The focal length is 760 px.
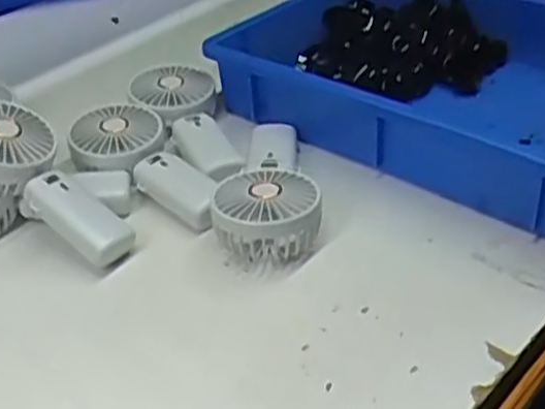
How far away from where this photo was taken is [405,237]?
63.5cm

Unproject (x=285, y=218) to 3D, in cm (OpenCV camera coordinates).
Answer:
(1.0, 1.1, 60.7)

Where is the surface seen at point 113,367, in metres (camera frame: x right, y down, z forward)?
(-0.113, 0.115, 0.537)

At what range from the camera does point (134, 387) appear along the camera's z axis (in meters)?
0.52

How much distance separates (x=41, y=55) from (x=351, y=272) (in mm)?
734

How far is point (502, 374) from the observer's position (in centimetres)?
52.4

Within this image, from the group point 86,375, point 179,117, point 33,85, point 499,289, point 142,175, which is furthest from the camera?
point 33,85

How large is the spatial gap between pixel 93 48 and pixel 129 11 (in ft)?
0.25

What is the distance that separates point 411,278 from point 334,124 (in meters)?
0.18

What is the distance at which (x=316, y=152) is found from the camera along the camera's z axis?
2.489 feet

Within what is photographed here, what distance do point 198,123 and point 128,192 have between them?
12.2cm

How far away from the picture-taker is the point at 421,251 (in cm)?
62.4

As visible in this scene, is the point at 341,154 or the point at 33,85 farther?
the point at 33,85

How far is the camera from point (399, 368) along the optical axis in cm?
53.2

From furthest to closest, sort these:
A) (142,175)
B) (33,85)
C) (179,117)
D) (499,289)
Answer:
(33,85)
(179,117)
(142,175)
(499,289)

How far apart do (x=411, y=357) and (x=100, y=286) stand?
0.25m

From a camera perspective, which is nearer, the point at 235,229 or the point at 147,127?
the point at 235,229

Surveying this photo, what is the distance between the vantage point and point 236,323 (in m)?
0.56

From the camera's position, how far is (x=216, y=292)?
1.948ft

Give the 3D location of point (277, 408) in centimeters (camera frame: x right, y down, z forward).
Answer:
(0.3, 13.5, 50.4)

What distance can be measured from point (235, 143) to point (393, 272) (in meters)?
0.22

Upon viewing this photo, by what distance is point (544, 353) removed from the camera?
0.55 meters
